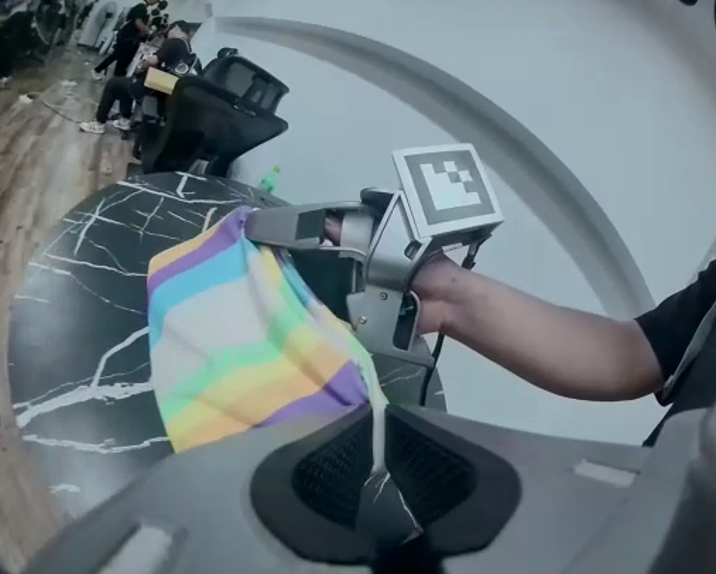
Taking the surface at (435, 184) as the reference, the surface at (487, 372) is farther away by 68.7 cm.
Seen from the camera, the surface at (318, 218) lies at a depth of 14.5 cm.
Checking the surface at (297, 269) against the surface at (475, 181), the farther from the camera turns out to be the surface at (297, 269).
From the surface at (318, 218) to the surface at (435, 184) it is 8.1 cm.
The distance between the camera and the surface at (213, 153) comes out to 83.7 cm.
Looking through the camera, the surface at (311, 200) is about 112.9 cm away.
